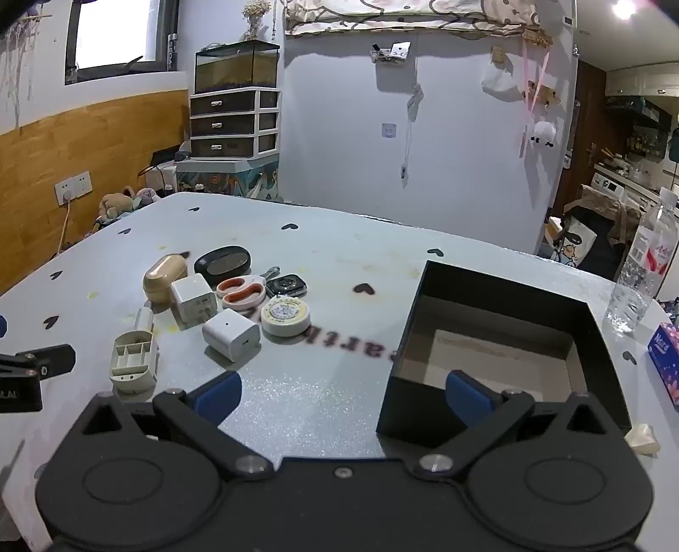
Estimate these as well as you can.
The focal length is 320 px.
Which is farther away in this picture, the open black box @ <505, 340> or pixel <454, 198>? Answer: The farther one is pixel <454, 198>.
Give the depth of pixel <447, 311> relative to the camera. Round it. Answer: Pixel <447, 311> sits about 34 cm away.
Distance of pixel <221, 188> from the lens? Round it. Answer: 105 cm, roughly.
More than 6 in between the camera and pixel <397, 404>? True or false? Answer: true
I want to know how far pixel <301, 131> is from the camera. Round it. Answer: Approximately 116 cm.
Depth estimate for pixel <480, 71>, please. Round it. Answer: Its depth is about 82 cm.
